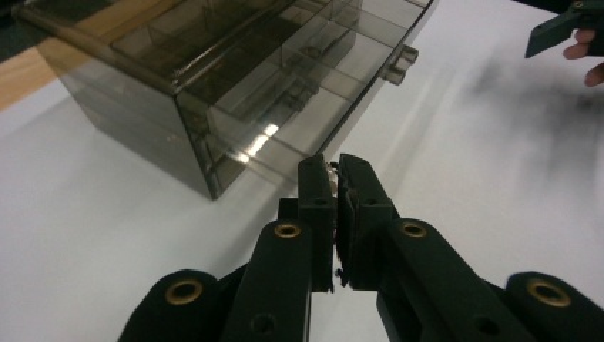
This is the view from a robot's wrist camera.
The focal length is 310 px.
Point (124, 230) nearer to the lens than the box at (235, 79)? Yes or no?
no
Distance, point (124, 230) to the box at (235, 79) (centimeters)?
Just about 13.4 centimeters.
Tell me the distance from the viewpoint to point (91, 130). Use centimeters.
Roughly 26.4 centimeters from the viewpoint.
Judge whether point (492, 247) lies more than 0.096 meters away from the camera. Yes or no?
yes
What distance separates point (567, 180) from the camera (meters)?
0.261 meters or so.
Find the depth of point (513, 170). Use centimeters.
Its depth is about 26.3 centimeters.
